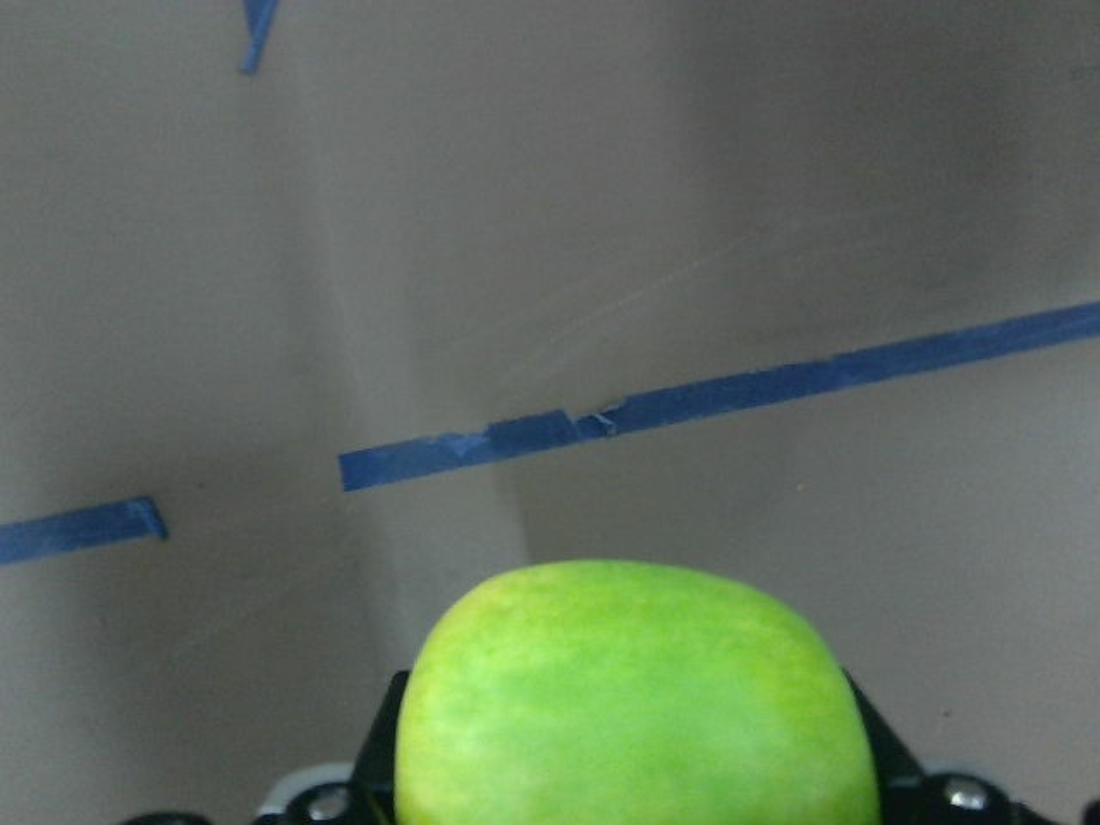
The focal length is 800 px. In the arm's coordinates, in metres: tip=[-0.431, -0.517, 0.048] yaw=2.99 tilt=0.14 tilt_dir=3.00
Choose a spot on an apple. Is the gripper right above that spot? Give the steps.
Apple: at (581, 691)
Spot straight below the gripper: (573, 603)
Gap right in the image: about -0.010 m
Gap up in the image: about 0.016 m, after correcting for the viewing angle (in raw pixels, the point is below the landing spot)
Image right, in the arm's axes = (cos(yaw), sin(yaw)) = (cos(2.99), sin(2.99)) = (-0.989, 0.151)
Image up, in the arm's axes = (-sin(yaw), cos(yaw)) = (-0.151, -0.989)
Move = gap right * image right + gap up * image up = -0.010 * (-0.989, 0.151) + 0.016 * (-0.151, -0.989) = (0.007, -0.017) m
Goal = tip + move = (-0.431, -0.517) + (0.007, -0.017) = (-0.424, -0.534) m
Length of the move = sqrt(0.007^2 + (-0.017)^2) = 0.018 m
Lined up (within 0.02 m)? 0.018 < 0.02, so yes
